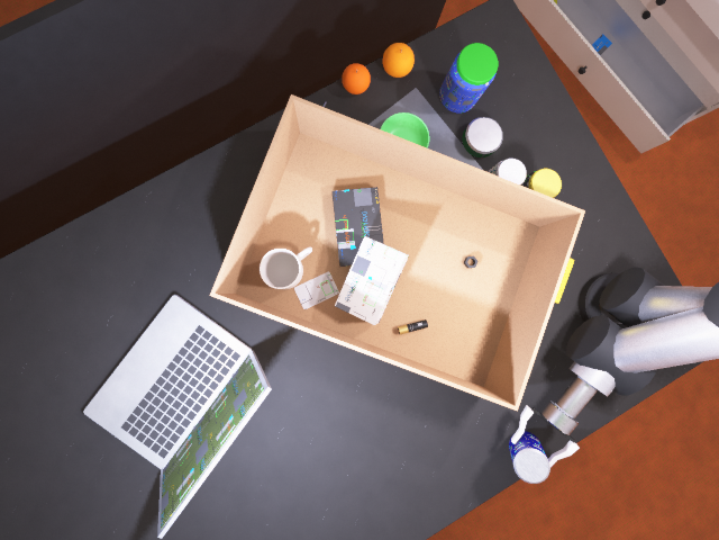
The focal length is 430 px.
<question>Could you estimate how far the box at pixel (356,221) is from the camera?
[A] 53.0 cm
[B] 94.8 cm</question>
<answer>[B] 94.8 cm</answer>
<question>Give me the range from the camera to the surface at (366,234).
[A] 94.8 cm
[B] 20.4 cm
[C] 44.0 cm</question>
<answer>[A] 94.8 cm</answer>
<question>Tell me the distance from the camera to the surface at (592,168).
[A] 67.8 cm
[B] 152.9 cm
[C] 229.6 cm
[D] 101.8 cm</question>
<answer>[D] 101.8 cm</answer>
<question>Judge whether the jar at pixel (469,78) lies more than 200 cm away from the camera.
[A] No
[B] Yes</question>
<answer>[A] No</answer>
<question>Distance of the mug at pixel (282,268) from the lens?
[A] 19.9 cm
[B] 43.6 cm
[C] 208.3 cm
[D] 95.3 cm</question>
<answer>[D] 95.3 cm</answer>
